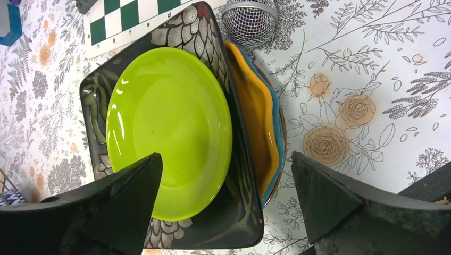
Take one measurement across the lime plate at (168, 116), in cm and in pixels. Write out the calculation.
Physical size ≈ 14.3 cm
Edge pixels: (169, 47), (169, 220)
Apparent size = 220 - 47 = 173 px
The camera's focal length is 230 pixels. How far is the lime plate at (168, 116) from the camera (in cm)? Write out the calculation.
Depth = focal length · physical size / apparent size = 230 · 14.3 / 173 = 19.0 cm
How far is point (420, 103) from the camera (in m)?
0.176
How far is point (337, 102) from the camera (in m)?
0.203
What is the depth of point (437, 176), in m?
0.172
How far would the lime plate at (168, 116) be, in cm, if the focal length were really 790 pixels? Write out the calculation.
Depth = focal length · physical size / apparent size = 790 · 14.3 / 173 = 65.3 cm
